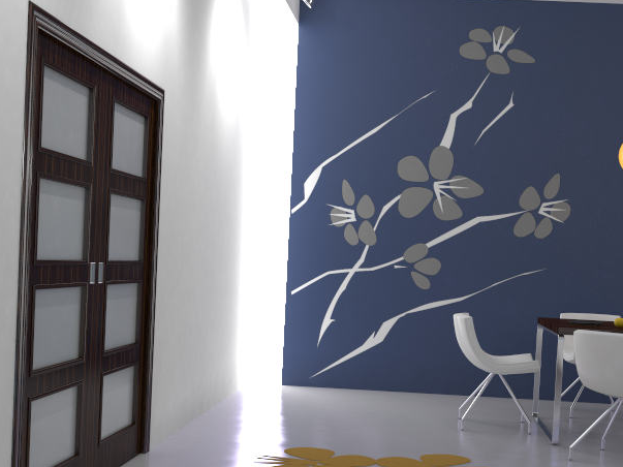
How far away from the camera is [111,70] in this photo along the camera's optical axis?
4469 mm

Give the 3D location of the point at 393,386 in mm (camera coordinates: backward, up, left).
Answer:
(-8056, -1364, -724)

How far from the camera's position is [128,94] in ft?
15.8

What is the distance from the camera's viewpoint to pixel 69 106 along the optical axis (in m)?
4.11

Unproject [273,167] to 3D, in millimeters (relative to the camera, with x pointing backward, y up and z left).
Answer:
(-8558, 599, 345)

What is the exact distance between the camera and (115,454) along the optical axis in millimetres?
4785

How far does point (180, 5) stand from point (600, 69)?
402 cm

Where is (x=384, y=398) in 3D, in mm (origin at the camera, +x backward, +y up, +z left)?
(-7647, -1391, -618)

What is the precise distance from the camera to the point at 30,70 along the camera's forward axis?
3.60 meters

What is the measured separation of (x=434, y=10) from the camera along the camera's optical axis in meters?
8.12

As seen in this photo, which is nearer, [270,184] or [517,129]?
[517,129]

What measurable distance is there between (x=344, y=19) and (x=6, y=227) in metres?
5.30

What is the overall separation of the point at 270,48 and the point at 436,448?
4411 mm

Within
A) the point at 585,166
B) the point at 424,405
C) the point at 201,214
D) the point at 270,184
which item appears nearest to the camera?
the point at 201,214

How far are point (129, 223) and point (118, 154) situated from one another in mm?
403

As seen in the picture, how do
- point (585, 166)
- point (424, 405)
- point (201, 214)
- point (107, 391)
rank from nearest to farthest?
point (107, 391) < point (201, 214) < point (424, 405) < point (585, 166)

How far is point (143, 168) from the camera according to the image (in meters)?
5.14

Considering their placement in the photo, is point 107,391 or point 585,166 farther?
point 585,166

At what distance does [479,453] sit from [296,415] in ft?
5.22

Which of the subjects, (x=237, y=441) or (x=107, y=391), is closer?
(x=107, y=391)

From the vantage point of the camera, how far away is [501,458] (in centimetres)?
540

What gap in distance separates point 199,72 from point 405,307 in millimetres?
3008

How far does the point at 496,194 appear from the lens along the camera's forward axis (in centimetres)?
800
